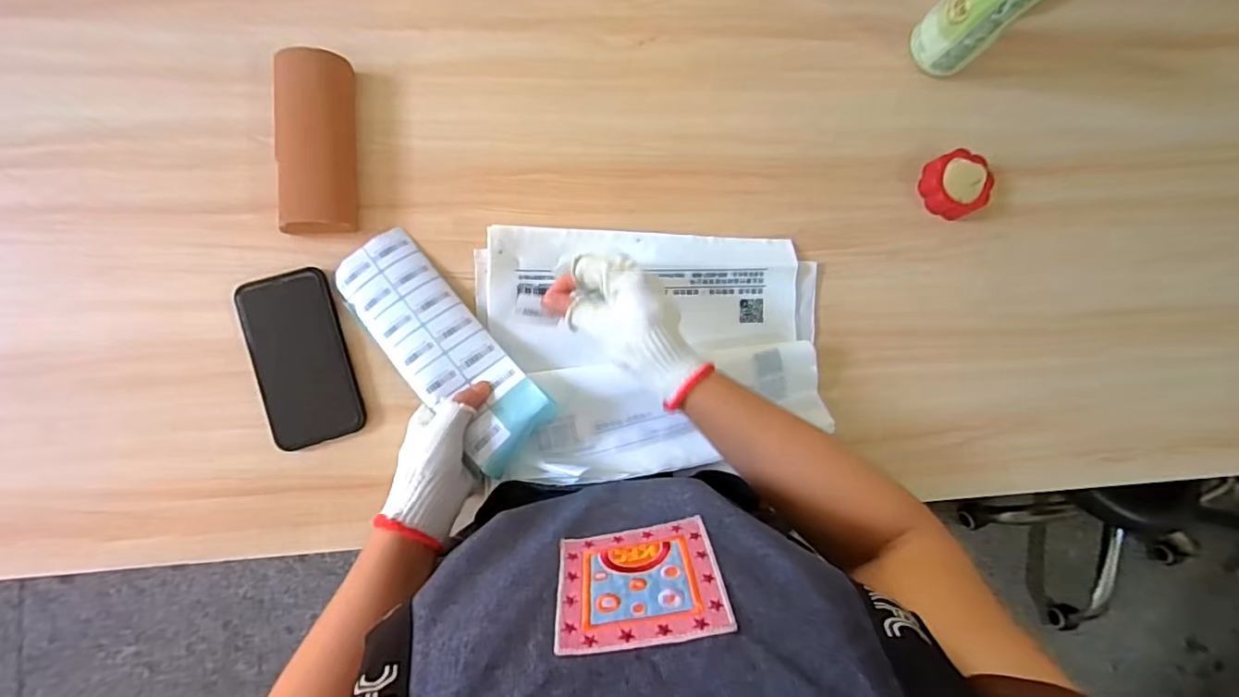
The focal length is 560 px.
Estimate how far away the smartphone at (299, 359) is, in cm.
49.4
